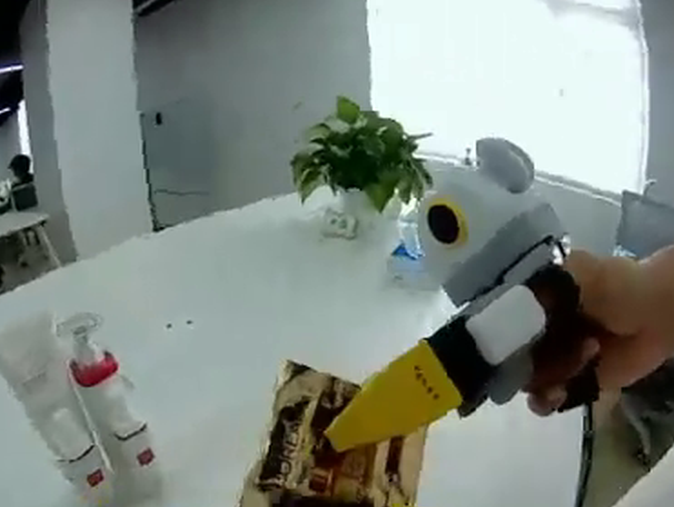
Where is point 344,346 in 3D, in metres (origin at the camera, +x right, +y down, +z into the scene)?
(0.011, 0.129, 0.527)

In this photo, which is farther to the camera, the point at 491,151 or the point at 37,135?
the point at 37,135

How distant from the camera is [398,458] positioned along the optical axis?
12.1cm

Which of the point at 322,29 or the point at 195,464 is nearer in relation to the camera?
the point at 195,464

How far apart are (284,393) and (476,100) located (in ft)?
7.621

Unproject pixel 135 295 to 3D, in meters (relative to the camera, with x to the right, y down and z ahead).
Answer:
(-0.393, 0.069, 0.677)

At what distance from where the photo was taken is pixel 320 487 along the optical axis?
0.107 meters

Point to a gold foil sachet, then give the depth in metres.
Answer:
(331, 464), 0.113 metres

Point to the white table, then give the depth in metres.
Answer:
(218, 315), 0.603 metres

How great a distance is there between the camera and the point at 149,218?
2.697 meters

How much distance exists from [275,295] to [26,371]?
49.3cm

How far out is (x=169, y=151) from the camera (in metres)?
3.216

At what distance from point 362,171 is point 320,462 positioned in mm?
902

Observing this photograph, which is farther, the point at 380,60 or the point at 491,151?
the point at 380,60

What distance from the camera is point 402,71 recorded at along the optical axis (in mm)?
2210

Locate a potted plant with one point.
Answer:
(364, 160)

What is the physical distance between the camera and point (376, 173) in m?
0.956

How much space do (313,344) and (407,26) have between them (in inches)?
89.86

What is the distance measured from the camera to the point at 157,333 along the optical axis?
54.3cm

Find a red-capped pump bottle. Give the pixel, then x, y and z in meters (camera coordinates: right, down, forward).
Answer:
(111, 404), at (-0.176, 0.111, 0.245)

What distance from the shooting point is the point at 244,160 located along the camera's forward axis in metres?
2.907
